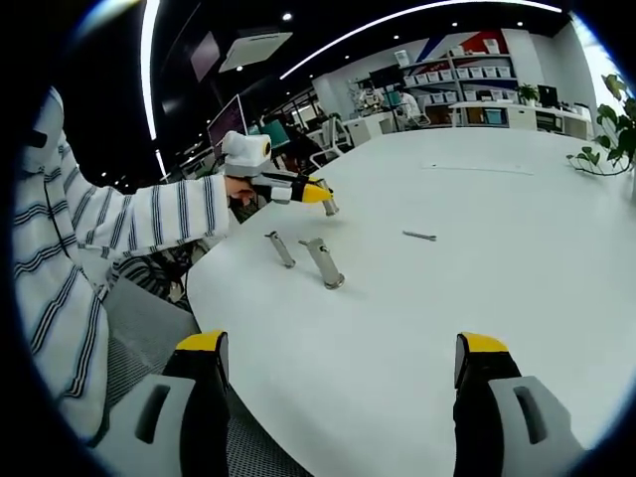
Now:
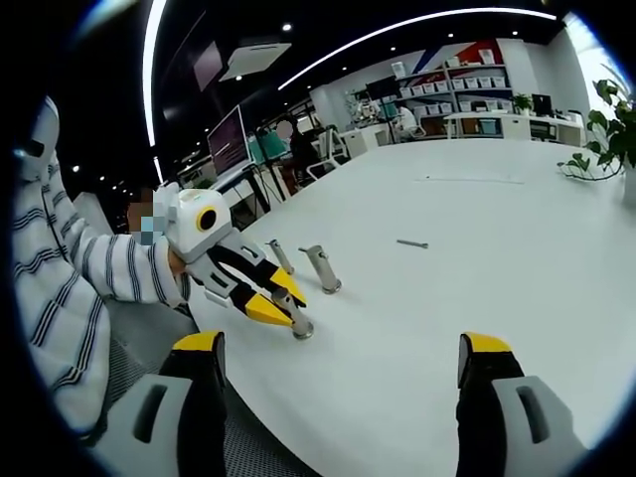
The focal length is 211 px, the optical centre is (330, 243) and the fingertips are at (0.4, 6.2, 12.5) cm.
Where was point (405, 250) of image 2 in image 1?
[411, 243]
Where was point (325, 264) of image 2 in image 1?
[327, 258]
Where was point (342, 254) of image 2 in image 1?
[345, 247]
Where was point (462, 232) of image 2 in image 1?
[470, 223]
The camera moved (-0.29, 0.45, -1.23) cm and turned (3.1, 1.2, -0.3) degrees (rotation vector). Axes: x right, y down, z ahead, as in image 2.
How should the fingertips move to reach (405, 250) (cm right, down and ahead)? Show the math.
Match in image 1: (411, 243)
Lens distortion: small
Without the rotation = (411, 243) rotated by (-3.1, -1.2, 0.3) degrees = (406, 255)
Parallax in y = 255 − 250 = 5 px, too small to triangulate
Depth ≈ 28.9 cm
Right of the camera ≈ 10.7 cm
Down from the camera ≈ 1.1 cm
Offset = (right, down, depth) − fingertips = (10.7, 1.1, 28.9) − (0.4, 6.2, 12.5) = (10.3, -5.1, 16.4) cm
Would the fingertips close on that exact spot? no
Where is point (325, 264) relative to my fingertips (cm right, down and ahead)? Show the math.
Match in image 1: (327, 258)
Lens distortion: small
Without the rotation = (327, 258) rotated by (-3.1, -1.2, 0.3) degrees = (322, 270)
Parallax in y = 270 − 264 = 6 px, too small to triangulate
Depth ≈ 25.1 cm
Right of the camera = (x − centre x) × depth ÷ focal length = (325 − 330) × 25.1 ÷ 211 = -0.6 cm
Down from the camera = (y − centre y) × depth ÷ focal length = (264 − 243) × 25.1 ÷ 211 = 2.5 cm
Offset = (right, down, depth) − fingertips = (-0.6, 2.5, 25.1) − (0.4, 6.2, 12.5) = (-1.0, -3.7, 12.6) cm
Would the fingertips close on that exact spot? no
